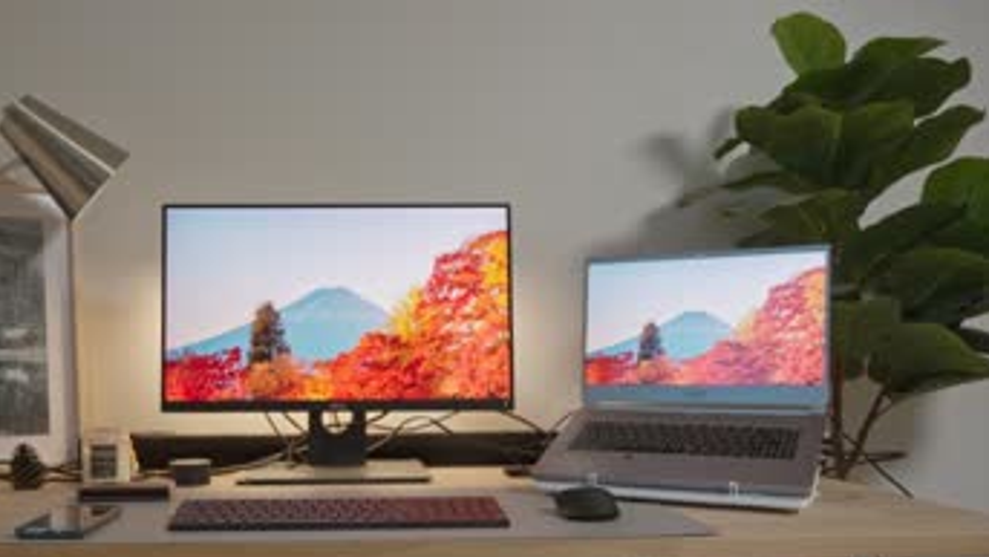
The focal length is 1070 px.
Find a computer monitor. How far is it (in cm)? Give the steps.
Position in the image: (335, 313)
Edge pixels: (165, 316), (511, 313)
Span in pixels = sqrt((511 - 165)**2 + (316 - 313)**2) = 346 px
Actual span ~ 53.7 cm
Distance = focal length * actual span / span in pixels = 1070 * 53.7 / 346 = 166.1 cm
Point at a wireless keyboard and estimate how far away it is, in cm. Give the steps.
Position in the image: (338, 512)
Edge pixels: (171, 518), (506, 515)
Span in pixels = sqrt((506 - 171)**2 + (518 - 515)**2) = 335 px
Actual span ~ 41.2 cm
Distance = focal length * actual span / span in pixels = 1070 * 41.2 / 335 = 131.6 cm
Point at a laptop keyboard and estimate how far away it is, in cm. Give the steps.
Position in the image: (687, 440)
Edge pixels: (575, 437), (797, 443)
Span in pixels = sqrt((797 - 575)**2 + (443 - 437)**2) = 222 px
Actual span ~ 31.3 cm
Distance = focal length * actual span / span in pixels = 1070 * 31.3 / 222 = 150.9 cm
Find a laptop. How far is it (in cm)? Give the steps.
Position in the image: (702, 379)
Edge pixels: (546, 489), (828, 266)
Span in pixels = sqrt((828 - 546)**2 + (489 - 266)**2) = 360 px
Actual span ~ 52.2 cm
Distance = focal length * actual span / span in pixels = 1070 * 52.2 / 360 = 155.2 cm
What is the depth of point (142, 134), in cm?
185.7
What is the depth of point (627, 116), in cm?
188.9
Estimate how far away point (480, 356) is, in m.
1.668
